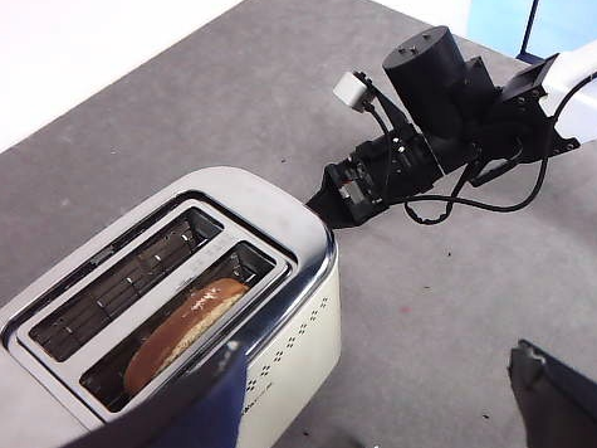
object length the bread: 4 in
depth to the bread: 15 in
